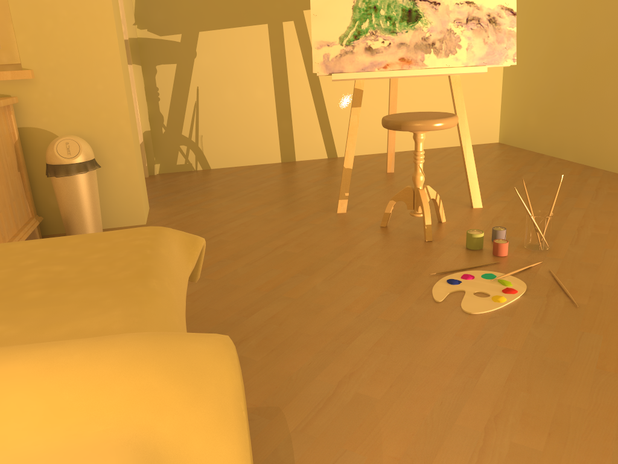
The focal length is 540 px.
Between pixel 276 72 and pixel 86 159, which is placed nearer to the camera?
pixel 86 159

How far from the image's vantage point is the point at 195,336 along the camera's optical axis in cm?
79

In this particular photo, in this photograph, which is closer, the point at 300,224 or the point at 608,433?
the point at 608,433

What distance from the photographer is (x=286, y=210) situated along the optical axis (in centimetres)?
307

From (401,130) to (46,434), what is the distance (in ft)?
6.52

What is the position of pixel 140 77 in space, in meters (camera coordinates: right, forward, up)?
(-1.25, 3.99, 1.15)

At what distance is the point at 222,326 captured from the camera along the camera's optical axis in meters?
1.78

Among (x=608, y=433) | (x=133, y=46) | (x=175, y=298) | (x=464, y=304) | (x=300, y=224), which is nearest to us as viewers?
(x=175, y=298)

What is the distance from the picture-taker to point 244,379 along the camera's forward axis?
4.88ft

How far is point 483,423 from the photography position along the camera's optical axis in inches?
49.8

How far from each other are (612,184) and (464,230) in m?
1.31

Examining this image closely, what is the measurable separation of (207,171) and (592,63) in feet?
9.42

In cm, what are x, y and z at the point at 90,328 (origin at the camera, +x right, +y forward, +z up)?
(-37, 90, -16)

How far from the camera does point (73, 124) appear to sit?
8.92 ft

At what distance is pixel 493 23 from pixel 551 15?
5.16 feet

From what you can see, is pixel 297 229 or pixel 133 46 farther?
pixel 133 46

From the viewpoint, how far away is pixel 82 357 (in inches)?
27.8

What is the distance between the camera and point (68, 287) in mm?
1080

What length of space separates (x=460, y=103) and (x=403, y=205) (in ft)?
2.06

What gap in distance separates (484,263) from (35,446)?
6.06ft

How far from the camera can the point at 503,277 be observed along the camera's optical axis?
6.64 feet

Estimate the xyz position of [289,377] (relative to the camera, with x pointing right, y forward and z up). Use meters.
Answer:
(-0.05, 1.48, -0.40)

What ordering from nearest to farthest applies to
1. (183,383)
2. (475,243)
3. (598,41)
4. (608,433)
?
1. (183,383)
2. (608,433)
3. (475,243)
4. (598,41)
